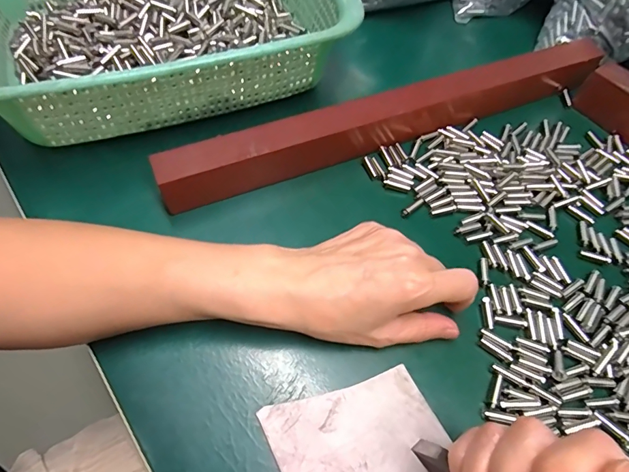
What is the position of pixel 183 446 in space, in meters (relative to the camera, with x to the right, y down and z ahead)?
(-0.071, 0.114, 0.217)

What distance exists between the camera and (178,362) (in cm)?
23.8

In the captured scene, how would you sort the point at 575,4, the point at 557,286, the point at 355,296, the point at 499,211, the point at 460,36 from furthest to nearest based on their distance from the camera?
1. the point at 460,36
2. the point at 575,4
3. the point at 499,211
4. the point at 557,286
5. the point at 355,296

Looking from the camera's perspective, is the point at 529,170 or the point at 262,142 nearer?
the point at 262,142

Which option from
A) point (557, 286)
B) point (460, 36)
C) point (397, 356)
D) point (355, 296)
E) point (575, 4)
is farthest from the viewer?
point (460, 36)

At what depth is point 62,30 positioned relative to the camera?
327 millimetres

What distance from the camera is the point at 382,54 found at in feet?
1.557

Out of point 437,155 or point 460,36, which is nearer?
point 437,155

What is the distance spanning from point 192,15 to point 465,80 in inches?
9.38

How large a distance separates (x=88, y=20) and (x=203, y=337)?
28.9 centimetres

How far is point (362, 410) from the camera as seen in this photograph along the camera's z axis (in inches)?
9.05

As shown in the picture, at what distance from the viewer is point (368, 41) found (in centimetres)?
46.0

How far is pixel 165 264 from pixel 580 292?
0.888 feet

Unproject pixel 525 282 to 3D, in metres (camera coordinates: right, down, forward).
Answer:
(0.146, 0.032, 0.277)

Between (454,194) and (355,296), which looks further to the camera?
(454,194)

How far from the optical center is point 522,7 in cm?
44.0

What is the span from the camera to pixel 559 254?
290 mm

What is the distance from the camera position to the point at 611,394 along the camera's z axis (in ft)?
0.794

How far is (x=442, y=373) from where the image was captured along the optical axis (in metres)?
0.247

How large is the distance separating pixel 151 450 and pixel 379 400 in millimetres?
129

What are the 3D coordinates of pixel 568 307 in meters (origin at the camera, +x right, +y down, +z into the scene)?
(0.170, 0.048, 0.268)

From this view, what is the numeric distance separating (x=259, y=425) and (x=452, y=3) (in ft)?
1.520

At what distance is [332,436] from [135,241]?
0.515 ft
